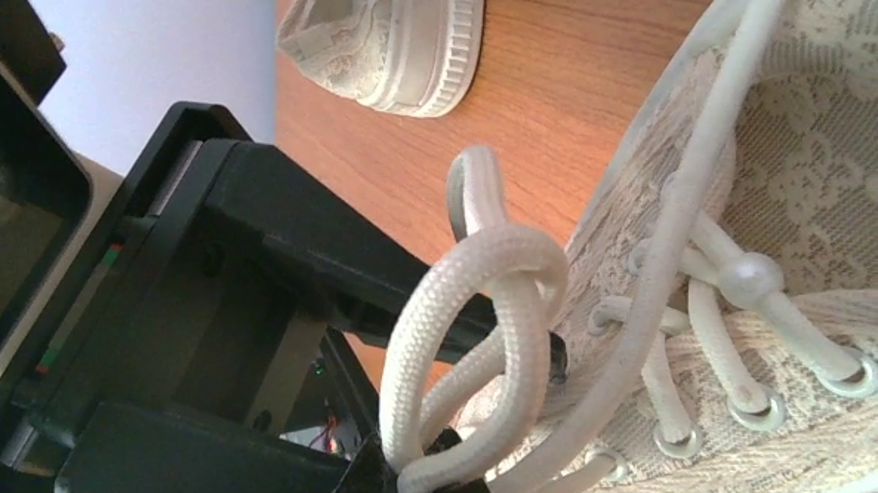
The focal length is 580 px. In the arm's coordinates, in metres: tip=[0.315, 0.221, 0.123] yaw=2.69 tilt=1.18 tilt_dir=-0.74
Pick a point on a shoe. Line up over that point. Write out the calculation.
Shoe: pixel (382, 24)
Spot straight below the gripper: (641, 408)
Gap right in the image ≈ -0.175 m
Gap up in the image ≈ 0.104 m
Image right, in the arm's axes = (cos(yaw), sin(yaw)) = (cos(2.69), sin(2.69)) = (-0.900, 0.436)
Image up, in the arm's axes = (-sin(yaw), cos(yaw)) = (-0.436, -0.900)
Move = gap right × image right + gap up × image up = -0.175 × (-0.900, 0.436) + 0.104 × (-0.436, -0.900) = (0.112, -0.170) m
Goal = tip + move = (0.315, 0.221) + (0.112, -0.170) = (0.427, 0.051) m
Length of the move = √(0.112² + (-0.170)²) = 0.204 m
Already lined up (within 0.02 m)? 0.204 ≥ 0.02, so no
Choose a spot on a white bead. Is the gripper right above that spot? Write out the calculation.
White bead: pixel (748, 277)
Spot straight below the gripper: (641, 408)
Gap right in the image ≈ 0.014 m
Gap up in the image ≈ 0.029 m
Image right, in the arm's axes = (cos(yaw), sin(yaw)) = (cos(2.69), sin(2.69)) = (-0.900, 0.436)
Image up, in the arm's axes = (-sin(yaw), cos(yaw)) = (-0.436, -0.900)
Move = gap right × image right + gap up × image up = 0.014 × (-0.900, 0.436) + 0.029 × (-0.436, -0.900) = (-0.025, -0.020) m
Goal = tip + move = (0.315, 0.221) + (-0.025, -0.020) = (0.290, 0.201) m
Length of the move = √((-0.025)² + (-0.020)²) = 0.032 m
Lined up (within 0.02 m)? 0.032 ≥ 0.02, so no
